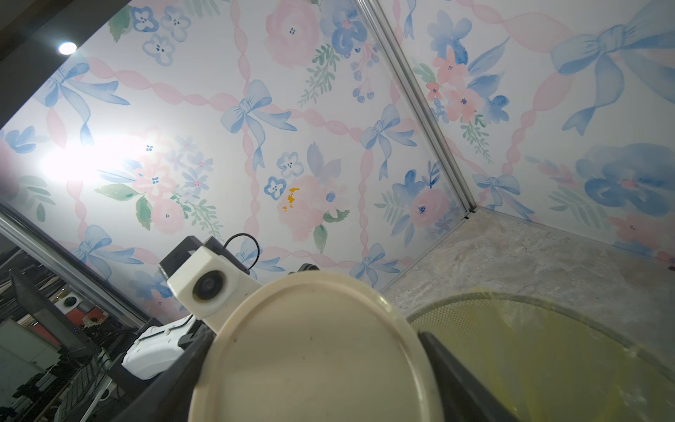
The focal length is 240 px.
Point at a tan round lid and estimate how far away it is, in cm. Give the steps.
Position in the image: (317, 353)
Endpoints: (211, 346), (421, 346)
Size in pixels = 421 − 211 = 210 px
Real size ≈ 7.4 cm
Depth = focal length × real size ÷ size in pixels = 240 × 7.4 ÷ 210 = 8.5 cm
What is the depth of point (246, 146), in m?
0.613
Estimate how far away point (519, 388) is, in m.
0.274
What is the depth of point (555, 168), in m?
0.489
